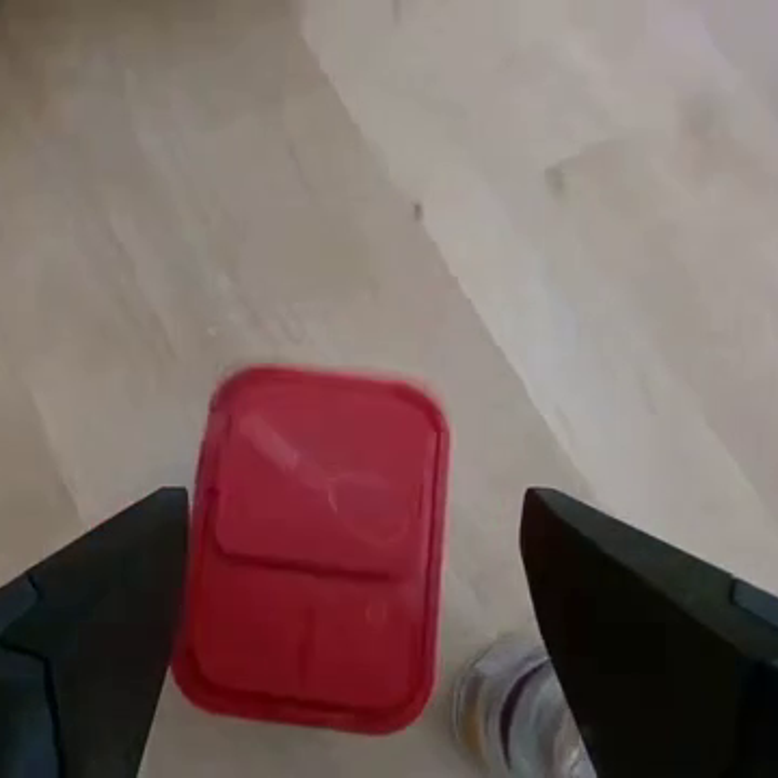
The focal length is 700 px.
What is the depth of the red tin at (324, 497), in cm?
12.6
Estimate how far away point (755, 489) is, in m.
0.214
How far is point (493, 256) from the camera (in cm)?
23.4
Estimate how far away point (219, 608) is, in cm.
12.3
